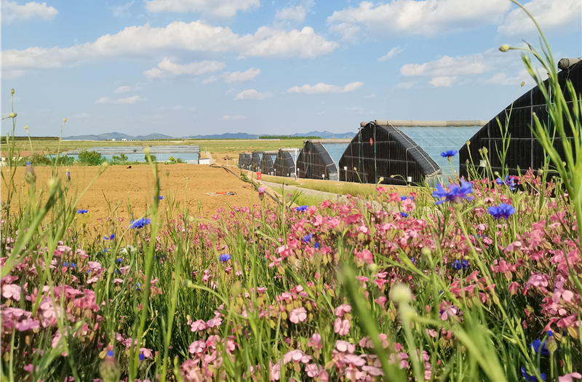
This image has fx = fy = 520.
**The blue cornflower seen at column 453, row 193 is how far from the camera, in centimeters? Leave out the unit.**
51.8

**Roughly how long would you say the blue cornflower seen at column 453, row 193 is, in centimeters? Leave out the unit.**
4.0

